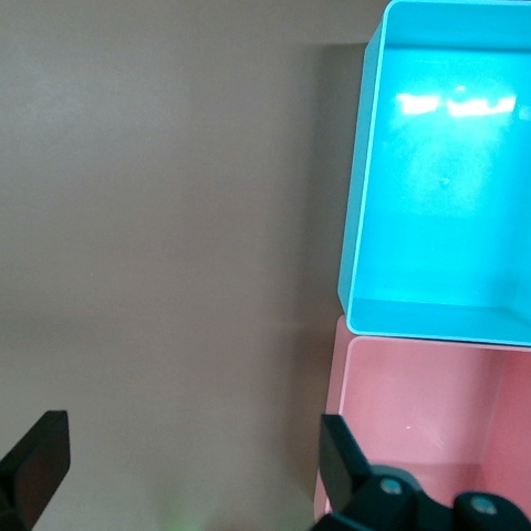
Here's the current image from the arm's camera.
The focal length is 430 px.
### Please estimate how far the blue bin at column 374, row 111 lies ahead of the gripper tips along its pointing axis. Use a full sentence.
The fingertips would draw level with the blue bin at column 374, row 111 after a forward move of 25.9 cm.

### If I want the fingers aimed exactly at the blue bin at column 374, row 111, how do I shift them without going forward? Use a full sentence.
Centering the claw on the blue bin at column 374, row 111 means moving it 15.3 cm right and 17.8 cm up.

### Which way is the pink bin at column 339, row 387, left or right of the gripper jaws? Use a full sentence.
The side of the gripper that the pink bin at column 339, row 387 is on is the right.

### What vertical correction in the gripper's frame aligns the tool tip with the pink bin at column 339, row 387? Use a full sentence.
In the gripper's own frame, the vertical correction needed to align with the pink bin at column 339, row 387 is 11.9 cm down.

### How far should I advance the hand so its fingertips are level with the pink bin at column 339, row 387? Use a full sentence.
For the fingertips to be even with the pink bin at column 339, row 387, the arm must advance 32.0 cm.

